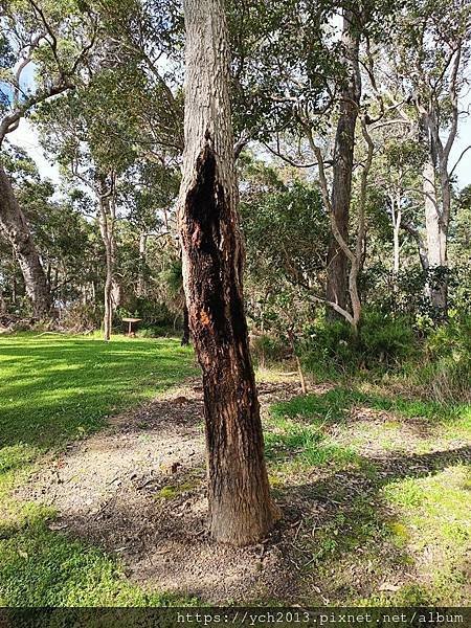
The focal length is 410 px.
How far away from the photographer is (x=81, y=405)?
165 inches

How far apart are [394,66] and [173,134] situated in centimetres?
523

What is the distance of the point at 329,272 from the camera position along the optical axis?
6.82 m

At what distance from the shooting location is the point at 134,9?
6.68 meters

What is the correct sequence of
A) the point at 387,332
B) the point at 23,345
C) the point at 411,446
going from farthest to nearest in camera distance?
the point at 23,345 → the point at 387,332 → the point at 411,446

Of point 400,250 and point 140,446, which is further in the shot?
point 400,250

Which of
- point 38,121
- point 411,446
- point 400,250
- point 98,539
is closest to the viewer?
point 98,539

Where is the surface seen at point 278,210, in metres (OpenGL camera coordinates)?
(0.79, 1.87, -7.51)

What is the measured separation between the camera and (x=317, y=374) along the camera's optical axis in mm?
5293

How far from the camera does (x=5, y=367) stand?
20.0 ft

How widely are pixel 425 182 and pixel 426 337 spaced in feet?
23.4

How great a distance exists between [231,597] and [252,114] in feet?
18.9

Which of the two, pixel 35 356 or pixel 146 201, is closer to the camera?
pixel 35 356

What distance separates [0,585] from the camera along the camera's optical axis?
187cm

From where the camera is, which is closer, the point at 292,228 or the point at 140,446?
the point at 140,446

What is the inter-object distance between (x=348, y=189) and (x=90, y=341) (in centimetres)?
688

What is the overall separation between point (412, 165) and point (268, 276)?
6810mm

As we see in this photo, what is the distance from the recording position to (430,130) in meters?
9.90

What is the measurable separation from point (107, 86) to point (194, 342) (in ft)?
22.3

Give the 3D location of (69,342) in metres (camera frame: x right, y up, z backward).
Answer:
(-3.82, -0.66, -9.55)

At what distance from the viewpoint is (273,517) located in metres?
2.14

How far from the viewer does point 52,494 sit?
2611 mm

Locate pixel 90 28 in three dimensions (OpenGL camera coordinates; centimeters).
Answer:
(-349, 686, -998)
